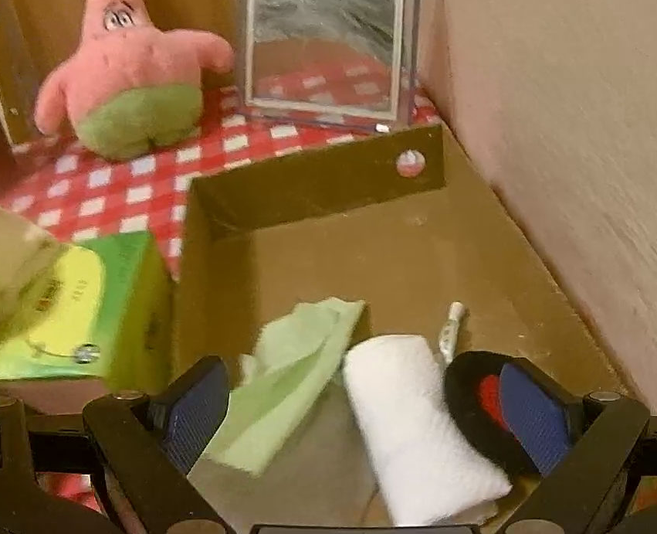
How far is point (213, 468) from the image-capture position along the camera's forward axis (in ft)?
0.875

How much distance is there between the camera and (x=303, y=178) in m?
0.476

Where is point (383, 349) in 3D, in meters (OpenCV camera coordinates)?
(0.031, 0.048, 0.333)

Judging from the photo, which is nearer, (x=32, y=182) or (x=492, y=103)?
(x=492, y=103)

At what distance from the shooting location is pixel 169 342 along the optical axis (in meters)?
0.394

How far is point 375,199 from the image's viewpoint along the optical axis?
1.636ft

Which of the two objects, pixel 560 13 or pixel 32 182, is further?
pixel 32 182

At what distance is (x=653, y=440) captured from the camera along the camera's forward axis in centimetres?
8.9

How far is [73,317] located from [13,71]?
1052 millimetres

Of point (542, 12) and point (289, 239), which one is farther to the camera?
point (289, 239)

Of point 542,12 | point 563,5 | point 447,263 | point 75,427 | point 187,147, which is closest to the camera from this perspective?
point 75,427

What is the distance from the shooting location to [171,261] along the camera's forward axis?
491 millimetres

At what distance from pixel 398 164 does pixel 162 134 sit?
0.304m

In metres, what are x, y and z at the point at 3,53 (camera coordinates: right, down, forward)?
(-0.718, -0.447, 1.052)

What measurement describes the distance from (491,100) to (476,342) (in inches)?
8.65

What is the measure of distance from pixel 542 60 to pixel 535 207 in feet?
0.394

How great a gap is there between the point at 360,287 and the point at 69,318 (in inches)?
8.20

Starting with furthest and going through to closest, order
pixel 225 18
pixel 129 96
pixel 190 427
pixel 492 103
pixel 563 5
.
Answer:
1. pixel 225 18
2. pixel 129 96
3. pixel 492 103
4. pixel 563 5
5. pixel 190 427

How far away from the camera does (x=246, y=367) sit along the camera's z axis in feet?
1.203

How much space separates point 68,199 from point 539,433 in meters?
0.606

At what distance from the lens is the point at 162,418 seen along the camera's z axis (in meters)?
0.111

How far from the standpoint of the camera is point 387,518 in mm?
289

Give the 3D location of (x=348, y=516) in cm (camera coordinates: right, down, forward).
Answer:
(0.9, 13.5, 29.2)
